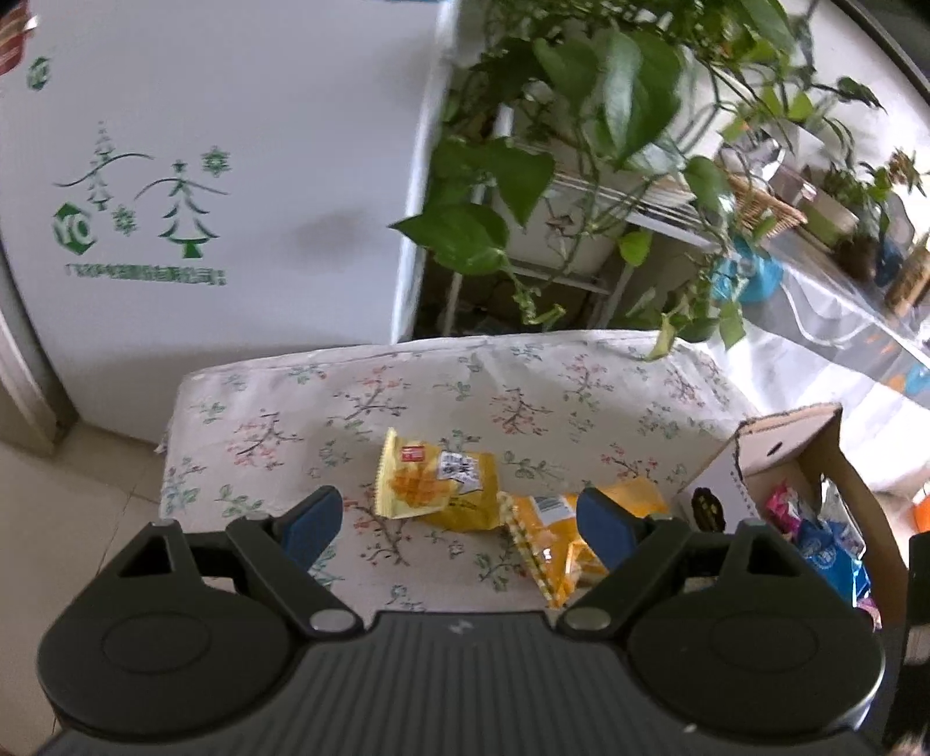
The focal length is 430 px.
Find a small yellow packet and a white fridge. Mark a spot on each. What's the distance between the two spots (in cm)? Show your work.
Small yellow packet: pixel (421, 478), depth ≈ 26.6 cm
White fridge: pixel (208, 169), depth ≈ 24.9 cm
Gap in the image plane ≈ 27.1 cm
Depth gap = 26.6 − 24.9 = 1.7 cm
Straight-line distance = √(gap in the image plane² + depth gap²) = √(27.1² + 1.7²) = 27.2 cm
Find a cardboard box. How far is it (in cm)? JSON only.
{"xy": [796, 445], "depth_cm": 31.2}
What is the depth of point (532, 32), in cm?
30.4
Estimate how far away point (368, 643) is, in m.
0.053
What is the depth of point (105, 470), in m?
0.492
